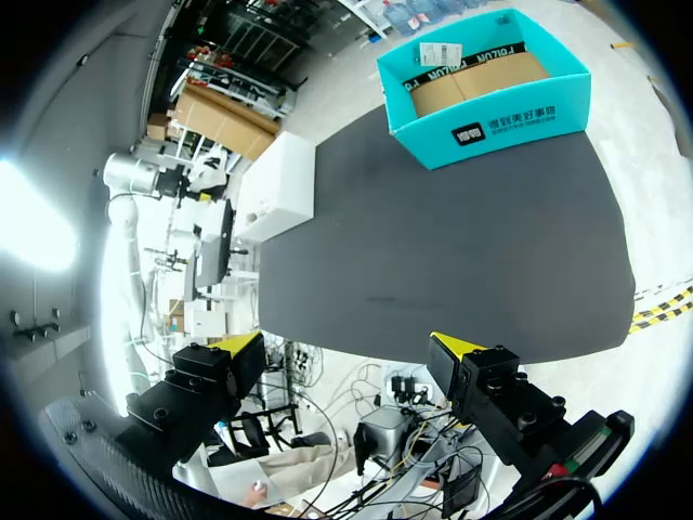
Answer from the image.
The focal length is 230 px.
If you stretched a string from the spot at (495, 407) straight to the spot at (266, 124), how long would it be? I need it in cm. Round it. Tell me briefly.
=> roughly 400 centimetres
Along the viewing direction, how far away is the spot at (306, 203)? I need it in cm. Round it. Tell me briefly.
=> Around 73 centimetres.
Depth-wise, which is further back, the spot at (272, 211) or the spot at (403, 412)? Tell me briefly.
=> The spot at (403, 412) is the farther one.
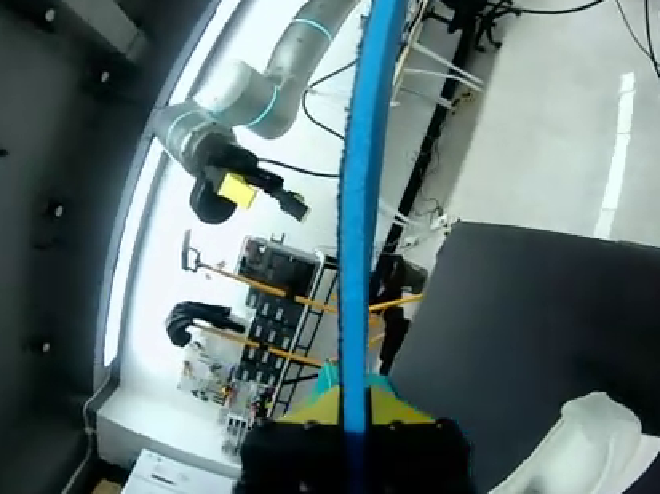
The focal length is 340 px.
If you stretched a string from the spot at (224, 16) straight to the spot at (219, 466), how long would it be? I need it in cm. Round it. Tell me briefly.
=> roughly 450 centimetres
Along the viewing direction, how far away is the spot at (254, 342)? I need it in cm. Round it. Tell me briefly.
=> Around 276 centimetres.
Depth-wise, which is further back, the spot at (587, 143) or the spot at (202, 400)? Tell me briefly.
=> The spot at (202, 400) is the farther one.
